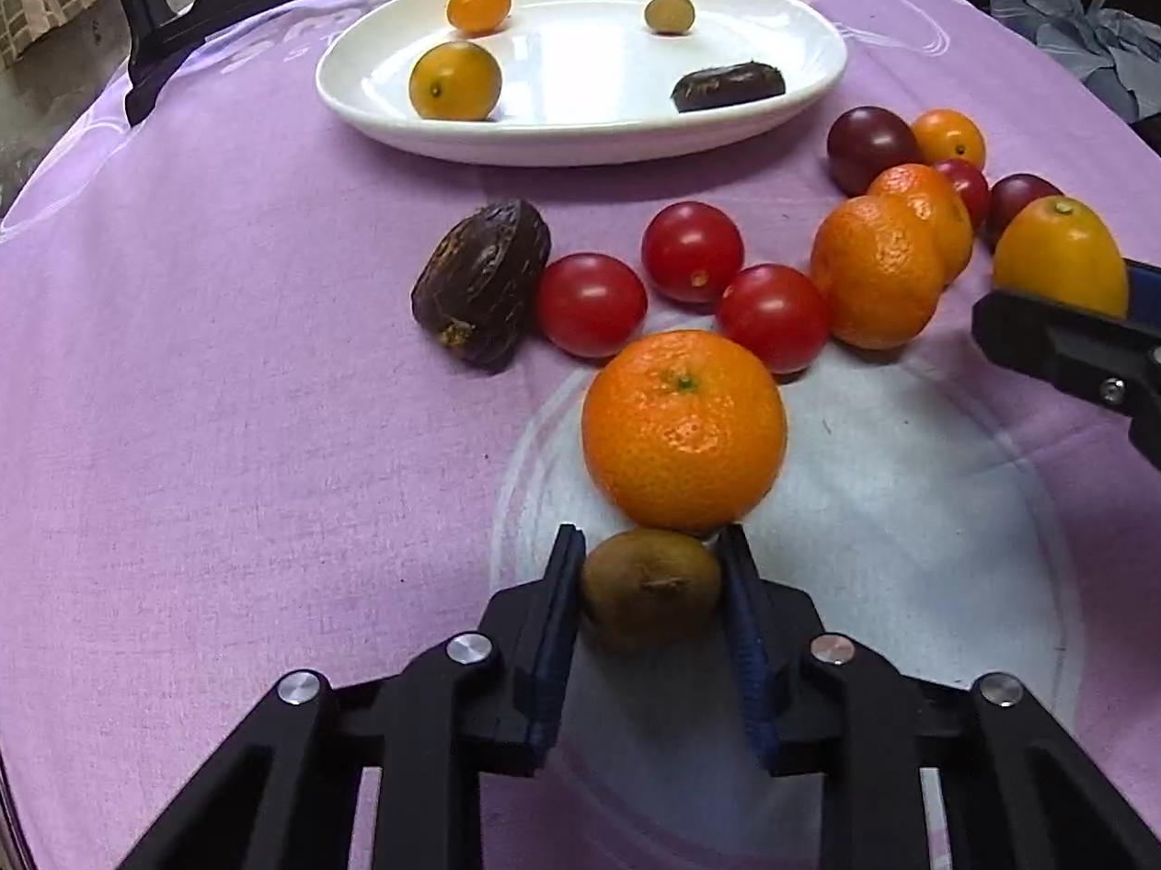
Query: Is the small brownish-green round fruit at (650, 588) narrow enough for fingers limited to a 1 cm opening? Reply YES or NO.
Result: NO.
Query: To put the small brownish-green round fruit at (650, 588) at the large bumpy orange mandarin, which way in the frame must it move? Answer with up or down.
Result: Up.
